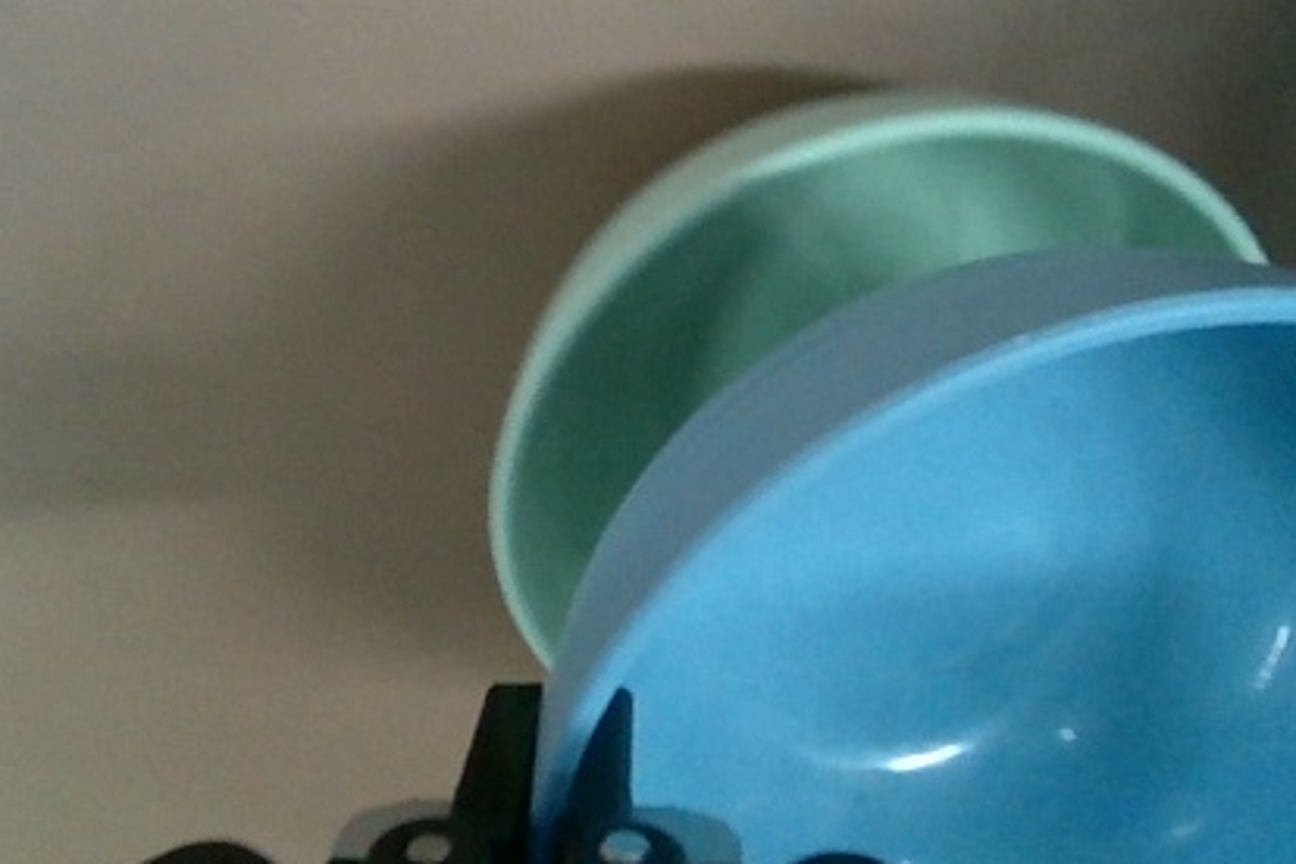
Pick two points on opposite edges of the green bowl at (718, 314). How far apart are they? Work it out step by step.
Physical span ~ 11.4 cm
Edges: (491, 477), (1112, 132)
Span in pixels = sqrt((1112 - 491)**2 + (477 - 132)**2) = 710 px
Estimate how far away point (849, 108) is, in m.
0.207
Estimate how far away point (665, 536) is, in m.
0.130
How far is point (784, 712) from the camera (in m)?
0.184
